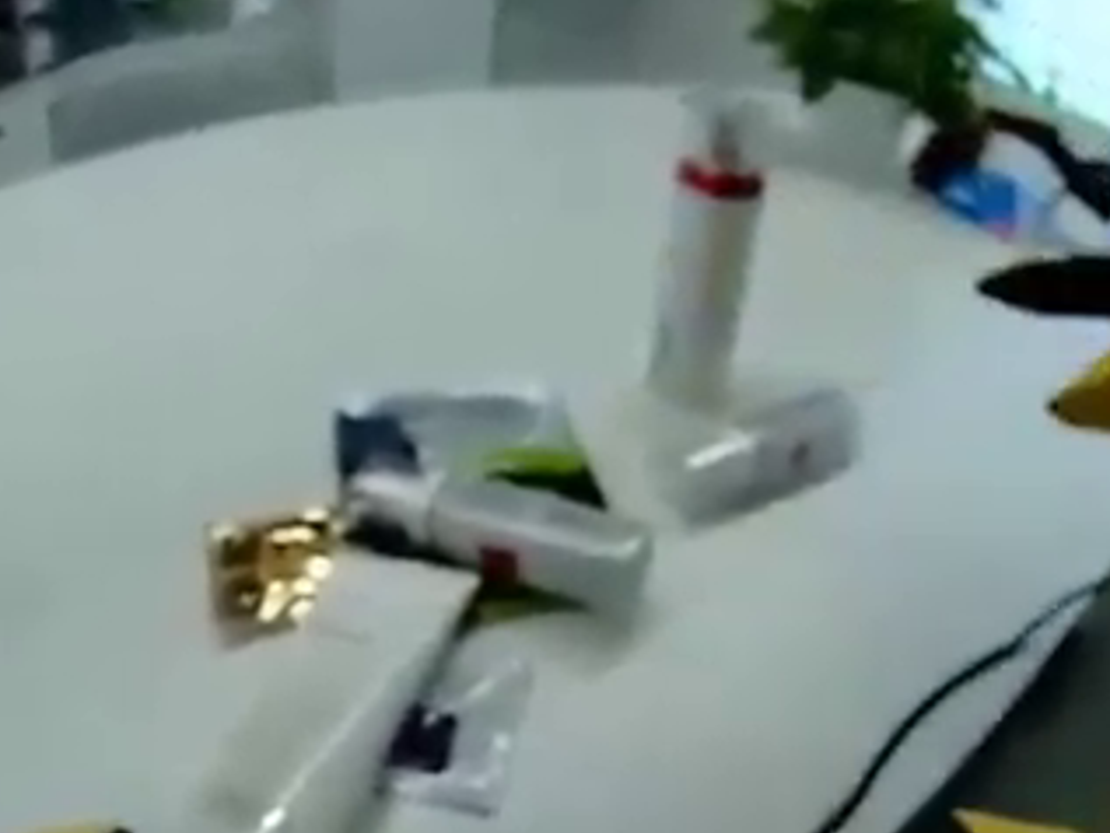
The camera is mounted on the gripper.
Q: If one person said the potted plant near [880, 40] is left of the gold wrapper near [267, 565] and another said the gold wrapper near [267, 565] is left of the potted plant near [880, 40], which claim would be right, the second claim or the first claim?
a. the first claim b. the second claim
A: b
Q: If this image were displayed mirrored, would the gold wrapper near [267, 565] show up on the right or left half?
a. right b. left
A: a
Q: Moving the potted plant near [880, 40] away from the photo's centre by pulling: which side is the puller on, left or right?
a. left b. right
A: b
